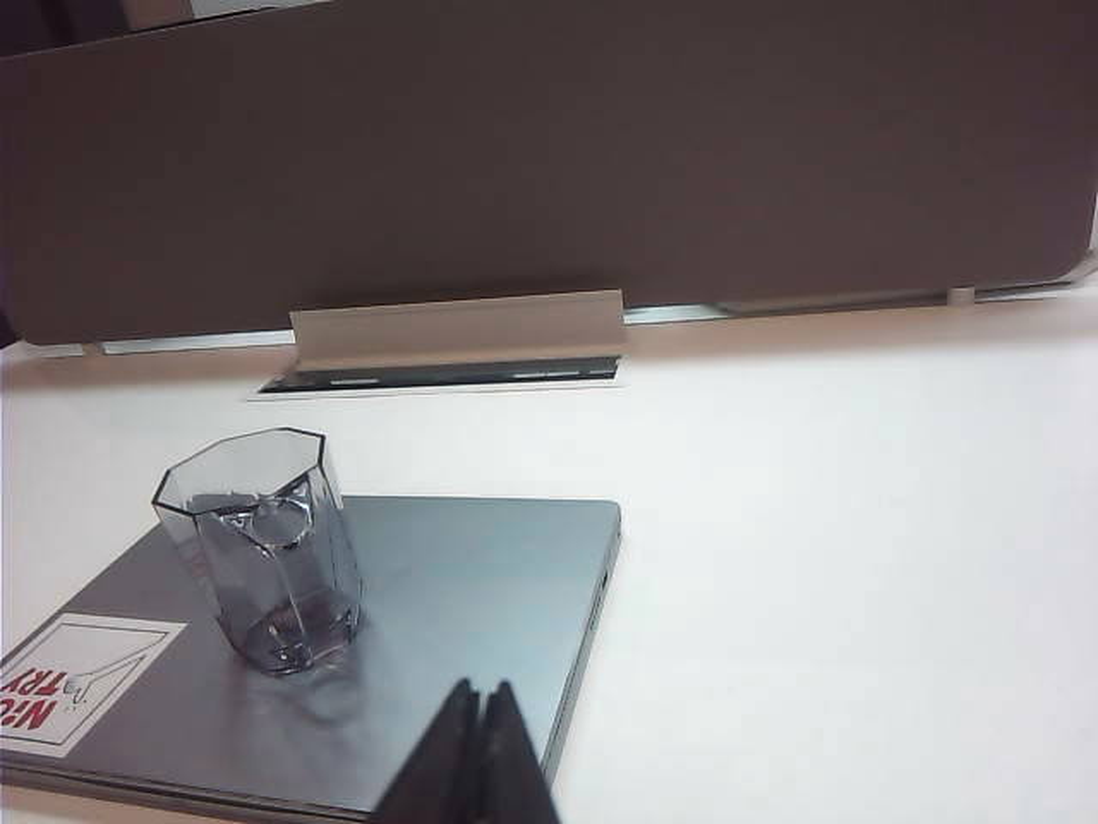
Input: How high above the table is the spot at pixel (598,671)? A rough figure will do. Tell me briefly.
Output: It's 0 millimeters up.
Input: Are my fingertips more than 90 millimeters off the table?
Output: yes
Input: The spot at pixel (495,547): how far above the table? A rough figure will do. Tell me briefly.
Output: It's 20 millimeters up.
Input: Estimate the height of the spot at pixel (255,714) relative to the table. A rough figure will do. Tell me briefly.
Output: It's 19 millimeters up.
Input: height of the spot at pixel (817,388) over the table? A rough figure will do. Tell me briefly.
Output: It's 0 millimeters up.
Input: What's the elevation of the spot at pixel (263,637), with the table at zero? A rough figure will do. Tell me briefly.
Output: It's 45 millimeters up.
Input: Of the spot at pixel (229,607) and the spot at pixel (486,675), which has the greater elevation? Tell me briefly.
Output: The spot at pixel (229,607) is higher.
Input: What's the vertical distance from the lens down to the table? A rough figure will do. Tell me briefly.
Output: The camera is at 290 millimeters.
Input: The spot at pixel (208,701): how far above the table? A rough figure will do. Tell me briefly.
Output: It's 19 millimeters up.
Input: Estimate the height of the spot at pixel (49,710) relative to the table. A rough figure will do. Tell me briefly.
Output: It's 20 millimeters up.
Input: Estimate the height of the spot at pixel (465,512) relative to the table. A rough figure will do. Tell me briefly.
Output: Its height is 20 millimeters.
